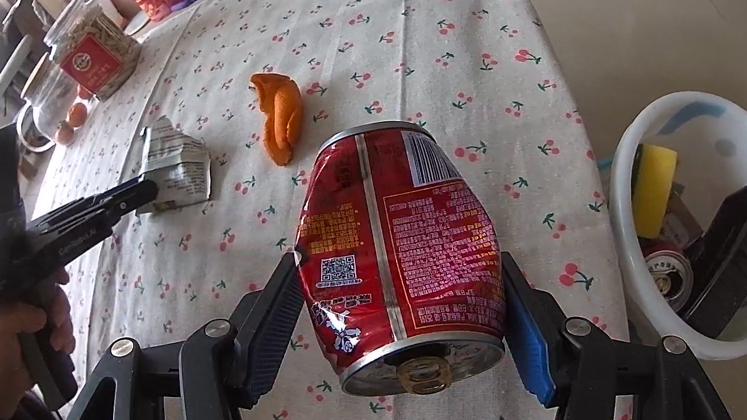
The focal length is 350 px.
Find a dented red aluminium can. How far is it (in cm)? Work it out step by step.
Pixel: (397, 242)
Opposite edges: (299, 269), (498, 247)
Size in pixels = √((498 - 299)² + (269 - 247)²) = 200 px
Physical size ≈ 5.8 cm
Depth = focal length × physical size / size in pixels = 350 × 5.8 / 200 = 10.2 cm
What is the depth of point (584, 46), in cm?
60.4
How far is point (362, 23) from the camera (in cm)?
28.1
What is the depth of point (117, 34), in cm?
36.5
